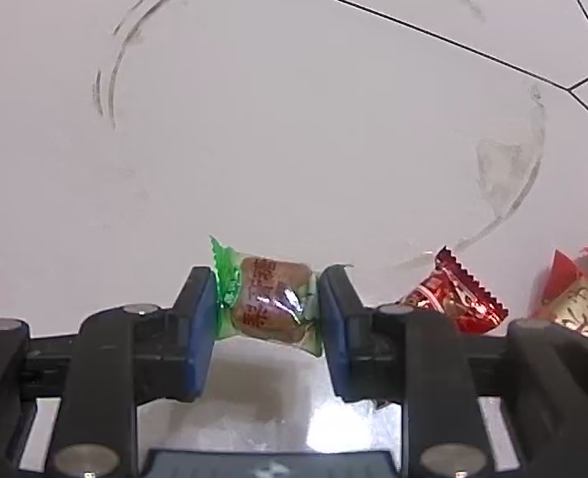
I want to know how far the point at (71, 162) is from the camera. Use cm. Digits only. 25.7
Need depth of the point at (129, 193) from the camera. Use cm. Digits only. 25.0
Camera distance of the point at (118, 140) (cm)? Digits only. 26.4
Along the viewing direction, how far away is the point at (86, 75) (cm)? Digits only. 28.6
What's the range from the camera to the point at (230, 109) (cm)? Digits only. 27.8
The point at (140, 33) is less than 60 centimetres from camera, true? Answer yes or no. yes
Give the depth of the point at (479, 84) relative to the camera. Use cm. Digits only. 29.6
